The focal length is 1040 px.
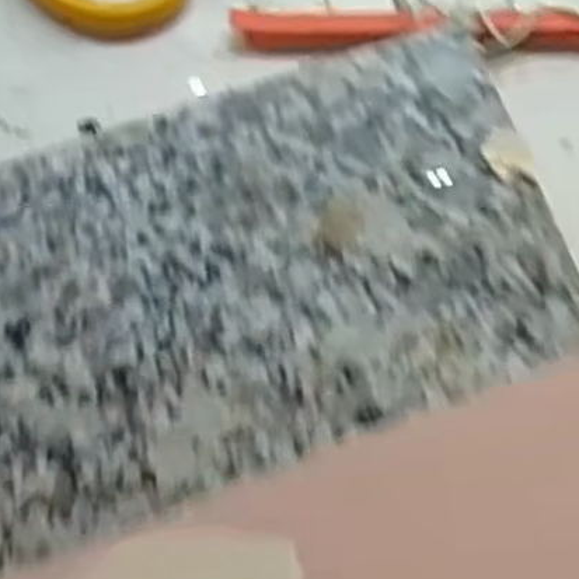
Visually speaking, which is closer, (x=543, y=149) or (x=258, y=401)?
(x=258, y=401)

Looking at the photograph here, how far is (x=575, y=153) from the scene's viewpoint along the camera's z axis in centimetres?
36.5

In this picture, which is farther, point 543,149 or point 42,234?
point 543,149

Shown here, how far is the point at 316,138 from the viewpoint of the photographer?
339 mm

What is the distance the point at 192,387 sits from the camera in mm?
321

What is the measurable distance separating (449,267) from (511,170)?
39 millimetres

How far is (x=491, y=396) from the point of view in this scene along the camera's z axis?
32.1 centimetres

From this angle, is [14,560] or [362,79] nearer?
[14,560]

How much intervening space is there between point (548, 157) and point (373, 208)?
76 mm

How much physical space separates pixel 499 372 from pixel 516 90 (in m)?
0.109

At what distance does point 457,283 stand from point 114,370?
4.31 inches

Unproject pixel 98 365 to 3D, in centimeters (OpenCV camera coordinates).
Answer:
(-5.8, 2.3, 32.2)

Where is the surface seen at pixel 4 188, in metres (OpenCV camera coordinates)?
(-0.091, -0.032, 0.334)

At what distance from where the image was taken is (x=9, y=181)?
335mm

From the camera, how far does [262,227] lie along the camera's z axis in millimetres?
332

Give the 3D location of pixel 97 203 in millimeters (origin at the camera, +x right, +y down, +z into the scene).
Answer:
(-61, -27, 334)

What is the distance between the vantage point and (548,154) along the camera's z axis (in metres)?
0.366

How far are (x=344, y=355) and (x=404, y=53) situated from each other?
0.105 metres

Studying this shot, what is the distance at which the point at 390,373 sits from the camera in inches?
12.68

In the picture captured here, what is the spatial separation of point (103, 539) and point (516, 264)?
15.0 cm

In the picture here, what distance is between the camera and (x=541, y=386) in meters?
0.322
